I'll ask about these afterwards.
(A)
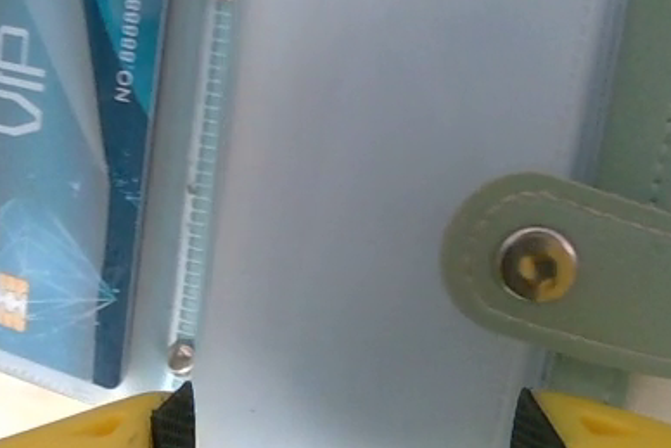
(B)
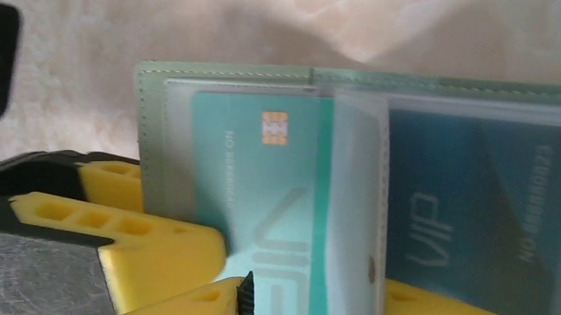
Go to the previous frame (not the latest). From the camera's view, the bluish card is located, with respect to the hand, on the left.
